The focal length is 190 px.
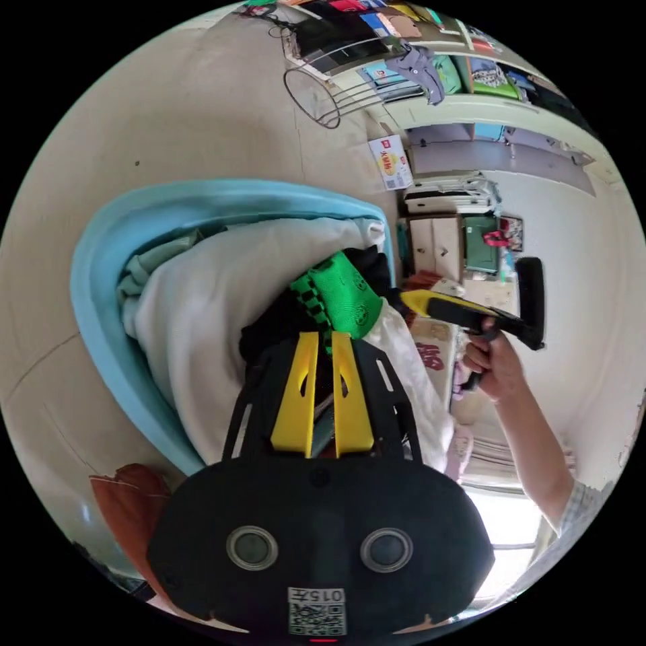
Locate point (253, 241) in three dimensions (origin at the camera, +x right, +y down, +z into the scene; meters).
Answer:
(-0.098, -0.116, 0.223)

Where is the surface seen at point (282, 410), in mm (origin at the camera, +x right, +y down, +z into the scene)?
(-18, 33, 72)

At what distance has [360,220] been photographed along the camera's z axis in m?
0.384

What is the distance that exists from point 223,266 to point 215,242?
0.033 m

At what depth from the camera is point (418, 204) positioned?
1191 millimetres

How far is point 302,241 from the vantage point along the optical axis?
0.914ft

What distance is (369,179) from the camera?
0.899 m

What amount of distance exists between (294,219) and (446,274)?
1378 millimetres

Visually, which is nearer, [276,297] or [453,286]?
[276,297]

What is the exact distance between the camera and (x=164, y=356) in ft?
0.480

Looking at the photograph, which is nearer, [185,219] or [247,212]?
[185,219]

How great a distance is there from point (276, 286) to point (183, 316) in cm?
13.1

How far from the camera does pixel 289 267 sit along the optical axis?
0.869 feet

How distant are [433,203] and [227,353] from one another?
1.640 meters

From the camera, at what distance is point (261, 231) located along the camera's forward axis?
0.762 ft

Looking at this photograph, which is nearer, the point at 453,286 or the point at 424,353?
the point at 424,353

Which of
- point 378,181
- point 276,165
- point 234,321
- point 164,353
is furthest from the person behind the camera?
point 378,181

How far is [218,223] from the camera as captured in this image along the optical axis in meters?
0.200

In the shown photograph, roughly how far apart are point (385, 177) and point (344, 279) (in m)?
1.278

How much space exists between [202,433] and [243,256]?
205 mm

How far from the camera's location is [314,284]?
0.821ft

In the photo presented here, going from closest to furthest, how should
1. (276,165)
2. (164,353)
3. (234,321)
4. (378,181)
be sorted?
(164,353)
(234,321)
(276,165)
(378,181)

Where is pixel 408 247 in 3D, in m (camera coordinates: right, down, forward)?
(0.647, -0.651, 1.342)
